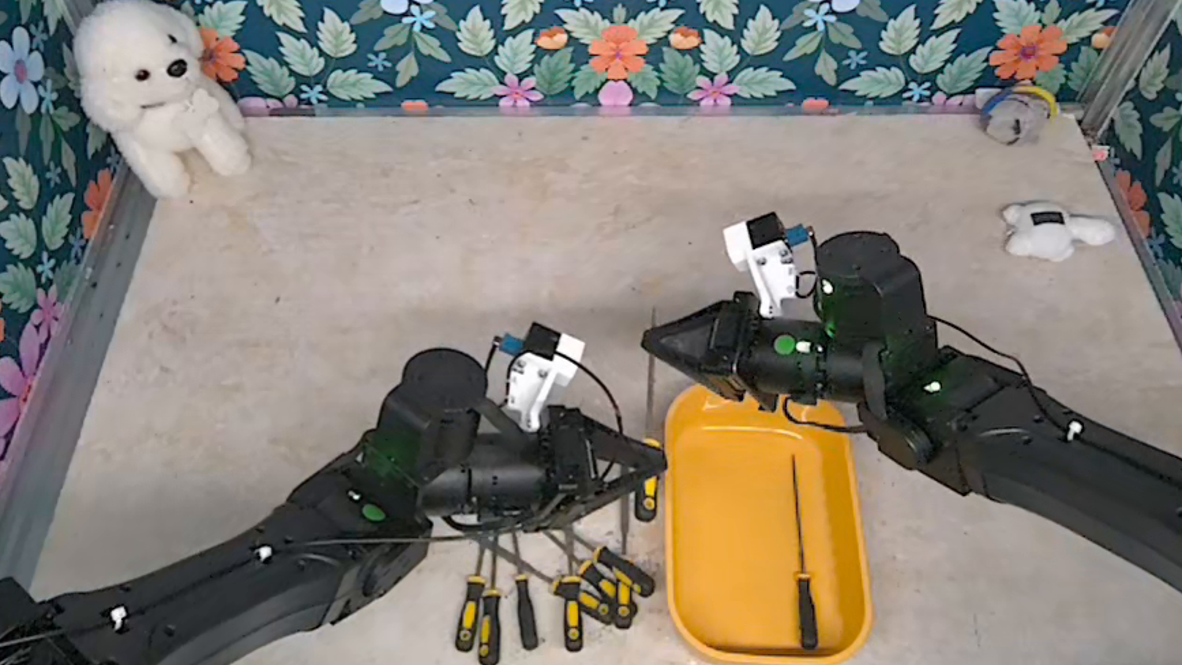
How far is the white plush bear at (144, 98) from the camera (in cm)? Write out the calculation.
True span ≈ 12.6 cm
Edge pixels: (91, 122), (196, 74)
Span in the image = √((196 - 91)² + (122 - 74)²) = 115 px
Focal length ≈ 1000 px
Depth = focal length · true span / span in the image = 1000 · 12.6 / 115 = 109.6 cm
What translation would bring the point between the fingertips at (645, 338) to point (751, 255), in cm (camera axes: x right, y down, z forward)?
8.2, -6.9, -2.5
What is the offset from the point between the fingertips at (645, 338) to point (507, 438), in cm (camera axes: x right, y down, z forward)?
-10.3, 4.5, -15.3
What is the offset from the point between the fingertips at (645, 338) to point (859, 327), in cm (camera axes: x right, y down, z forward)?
13.3, -2.6, -13.9
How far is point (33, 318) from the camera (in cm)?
106.3
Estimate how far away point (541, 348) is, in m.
0.767
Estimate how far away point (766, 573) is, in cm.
87.3
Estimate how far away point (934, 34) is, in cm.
118.2
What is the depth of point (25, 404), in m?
1.038
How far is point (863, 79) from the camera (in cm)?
123.6
